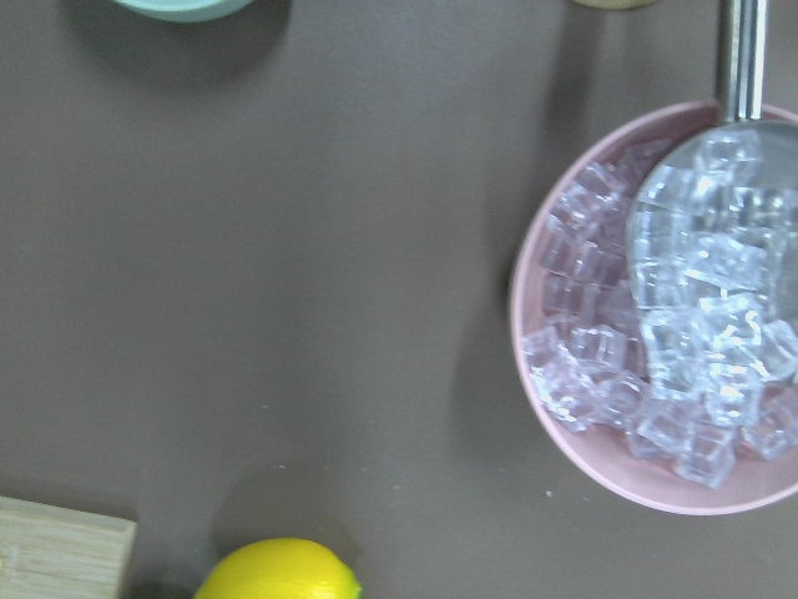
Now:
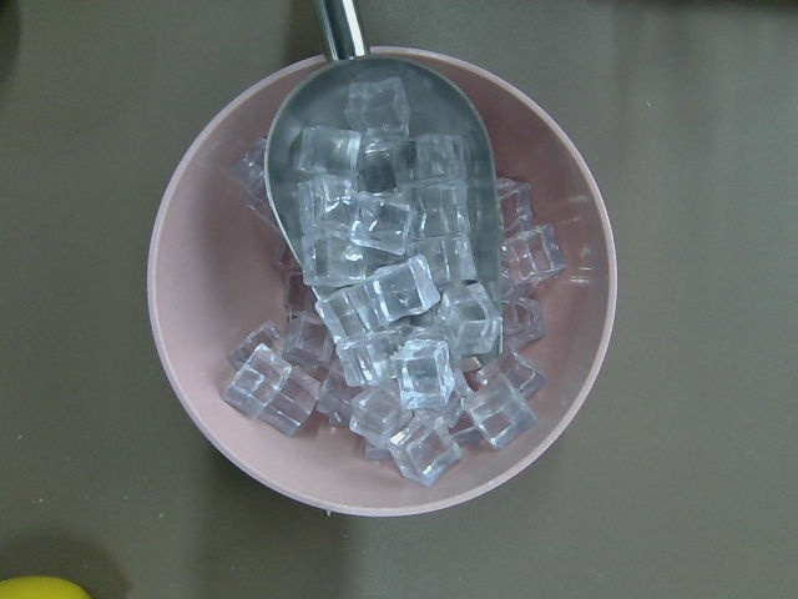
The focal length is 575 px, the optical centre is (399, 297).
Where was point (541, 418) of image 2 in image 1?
out of view
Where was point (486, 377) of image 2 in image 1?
out of view
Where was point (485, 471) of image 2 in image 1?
out of view
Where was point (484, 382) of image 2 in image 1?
out of view
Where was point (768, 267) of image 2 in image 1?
out of view
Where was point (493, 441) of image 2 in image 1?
out of view
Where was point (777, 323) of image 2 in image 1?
out of view
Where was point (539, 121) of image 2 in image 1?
out of view
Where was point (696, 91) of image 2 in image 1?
out of view
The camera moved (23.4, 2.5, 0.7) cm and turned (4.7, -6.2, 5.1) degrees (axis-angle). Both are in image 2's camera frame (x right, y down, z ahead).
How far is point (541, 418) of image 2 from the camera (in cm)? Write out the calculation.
Same point in image 1: out of view, so can't triangulate
Depth by eye ≈ 25.7 cm
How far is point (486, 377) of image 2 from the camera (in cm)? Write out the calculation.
Same point in image 1: out of view, so can't triangulate
Depth by eye ≈ 27.4 cm
